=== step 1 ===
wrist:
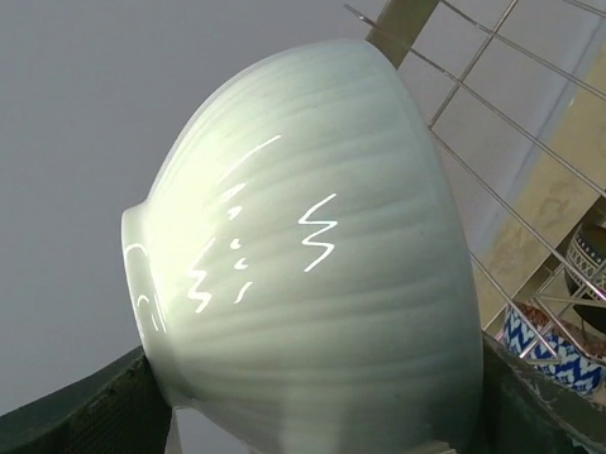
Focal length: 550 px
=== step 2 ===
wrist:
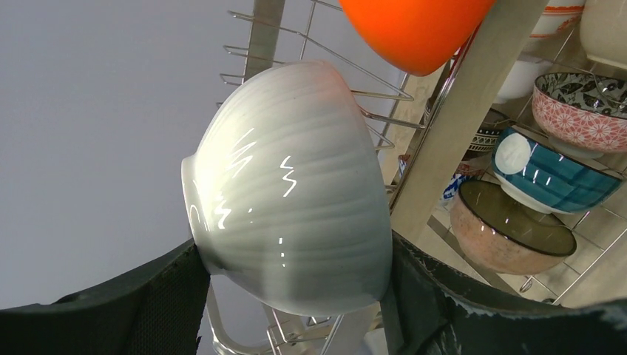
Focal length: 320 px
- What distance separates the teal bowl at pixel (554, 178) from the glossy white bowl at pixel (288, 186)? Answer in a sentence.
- The distance is about 0.296 meters.
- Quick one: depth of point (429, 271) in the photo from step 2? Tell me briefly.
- Depth: 0.092 meters.
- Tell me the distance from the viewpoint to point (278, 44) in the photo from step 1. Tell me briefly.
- About 0.522 meters.
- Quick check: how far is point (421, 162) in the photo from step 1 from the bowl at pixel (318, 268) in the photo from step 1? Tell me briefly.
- Around 0.027 meters, point to point.
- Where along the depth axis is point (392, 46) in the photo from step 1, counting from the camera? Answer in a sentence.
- That's 0.322 meters.
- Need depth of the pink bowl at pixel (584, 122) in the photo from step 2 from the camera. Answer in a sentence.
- The pink bowl at pixel (584, 122) in the photo from step 2 sits about 0.267 meters away.
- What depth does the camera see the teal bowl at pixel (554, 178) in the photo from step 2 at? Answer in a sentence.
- It's about 0.288 meters away.
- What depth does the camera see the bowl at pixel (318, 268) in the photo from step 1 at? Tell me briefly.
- Around 0.098 meters.
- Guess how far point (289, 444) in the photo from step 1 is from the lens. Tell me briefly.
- Approximately 0.111 meters.
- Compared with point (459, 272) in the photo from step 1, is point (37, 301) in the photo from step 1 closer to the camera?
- No.
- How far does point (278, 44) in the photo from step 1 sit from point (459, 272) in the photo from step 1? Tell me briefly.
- Estimated: 0.463 meters.
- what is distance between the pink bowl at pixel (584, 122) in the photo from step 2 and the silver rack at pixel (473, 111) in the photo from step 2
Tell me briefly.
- Around 0.213 meters, point to point.
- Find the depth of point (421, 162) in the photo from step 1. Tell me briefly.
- Somewhere near 0.099 meters.
